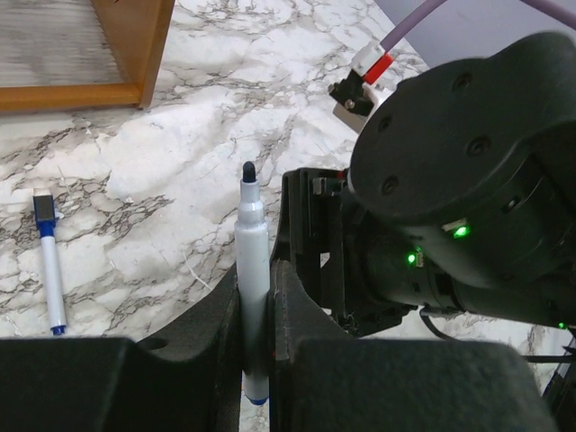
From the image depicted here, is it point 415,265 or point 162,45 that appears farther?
point 162,45

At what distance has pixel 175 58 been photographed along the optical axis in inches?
16.95

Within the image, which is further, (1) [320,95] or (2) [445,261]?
(1) [320,95]

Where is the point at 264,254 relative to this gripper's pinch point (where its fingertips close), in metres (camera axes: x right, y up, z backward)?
(0.004, 0.010, 0.046)

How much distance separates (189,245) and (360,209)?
0.173m

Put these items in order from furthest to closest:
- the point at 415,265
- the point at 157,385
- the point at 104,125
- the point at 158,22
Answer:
1. the point at 104,125
2. the point at 158,22
3. the point at 415,265
4. the point at 157,385

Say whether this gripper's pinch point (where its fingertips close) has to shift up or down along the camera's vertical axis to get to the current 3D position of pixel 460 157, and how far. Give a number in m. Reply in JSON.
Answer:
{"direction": "up", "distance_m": 0.036}

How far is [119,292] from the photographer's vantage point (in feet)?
0.953

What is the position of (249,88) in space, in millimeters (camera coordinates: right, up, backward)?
(-45, 150, -462)

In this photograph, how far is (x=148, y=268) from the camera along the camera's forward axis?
30.9cm

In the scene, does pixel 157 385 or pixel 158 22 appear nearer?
pixel 157 385

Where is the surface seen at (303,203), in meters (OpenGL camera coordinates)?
(0.009, 0.007, -0.221)

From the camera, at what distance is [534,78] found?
0.333 ft

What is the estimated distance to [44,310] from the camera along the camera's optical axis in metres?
0.263

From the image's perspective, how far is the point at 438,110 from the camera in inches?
4.75

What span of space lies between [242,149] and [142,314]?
19.8cm

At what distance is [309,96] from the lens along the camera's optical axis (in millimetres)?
505

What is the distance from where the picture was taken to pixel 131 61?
1.146 ft

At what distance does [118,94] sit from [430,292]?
0.307 meters

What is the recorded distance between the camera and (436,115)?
121 millimetres

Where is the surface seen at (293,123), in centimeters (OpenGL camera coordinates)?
(0.7, 11.0, -46.7)

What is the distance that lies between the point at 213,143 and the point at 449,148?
0.316 m

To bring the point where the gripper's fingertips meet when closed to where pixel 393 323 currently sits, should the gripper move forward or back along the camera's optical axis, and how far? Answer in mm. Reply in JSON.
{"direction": "forward", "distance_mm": 102}

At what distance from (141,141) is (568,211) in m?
0.335

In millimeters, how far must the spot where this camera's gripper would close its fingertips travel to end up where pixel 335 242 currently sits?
78

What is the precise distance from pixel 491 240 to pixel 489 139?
0.104 ft

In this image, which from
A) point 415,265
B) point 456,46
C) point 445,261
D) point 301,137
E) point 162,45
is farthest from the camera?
point 456,46
